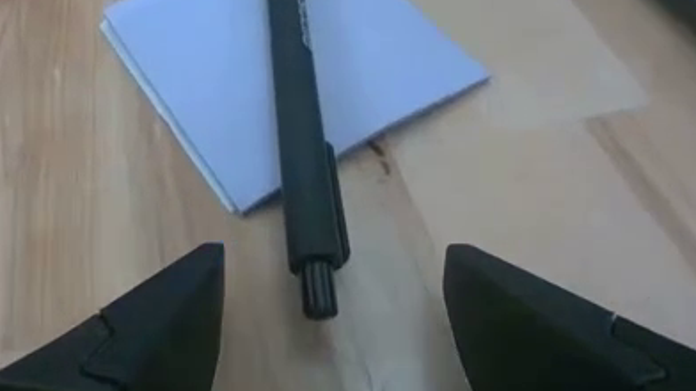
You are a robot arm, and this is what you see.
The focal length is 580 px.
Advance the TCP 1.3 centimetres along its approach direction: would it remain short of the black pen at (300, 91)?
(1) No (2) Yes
2
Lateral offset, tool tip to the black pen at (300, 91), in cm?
0.6 centimetres to the left
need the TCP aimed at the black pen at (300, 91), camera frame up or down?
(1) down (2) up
2
